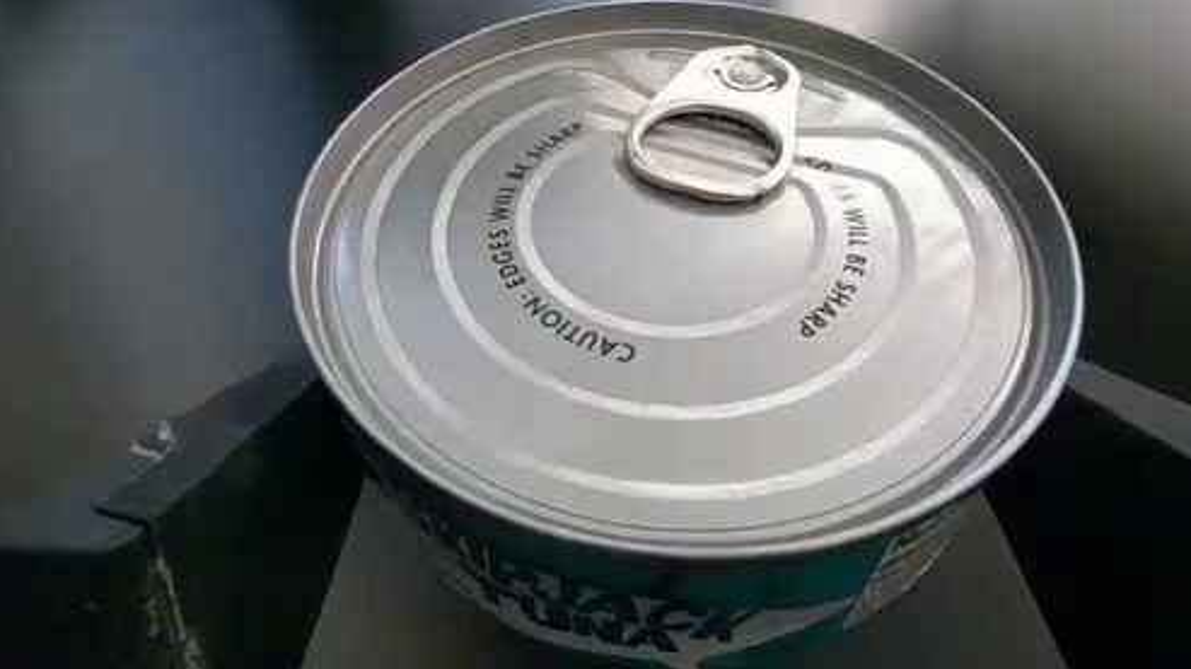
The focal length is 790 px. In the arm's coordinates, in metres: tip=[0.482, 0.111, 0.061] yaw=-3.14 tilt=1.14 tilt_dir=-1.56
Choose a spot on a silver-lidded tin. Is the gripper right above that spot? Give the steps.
Silver-lidded tin: at (694, 344)
Going straight down, the gripper lands at: (687, 370)
Offset right in the image ~ -0.001 m
Offset up in the image ~ -0.014 m (measured parallel to the ground, though from here the point appears above the landing spot)
Image right, in the arm's axes = (cos(yaw), sin(yaw)) = (cos(-3.14), sin(-3.14)) = (-1.000, -0.002)
Image up, in the arm's axes = (-sin(yaw), cos(yaw)) = (0.002, -1.000)
Move = offset right * image right + offset up * image up = -0.001 * (-1.000, -0.002) + (-0.014) * (0.002, -1.000) = (0.001, 0.014) m
New position = tip + move = (0.482, 0.111) + (0.001, 0.014) = (0.483, 0.125) m
Distance to move = sqrt(0.001**2 + 0.014**2) = 0.014 m
Lined up (within 0.02 m)? 0.014 < 0.02, so yes
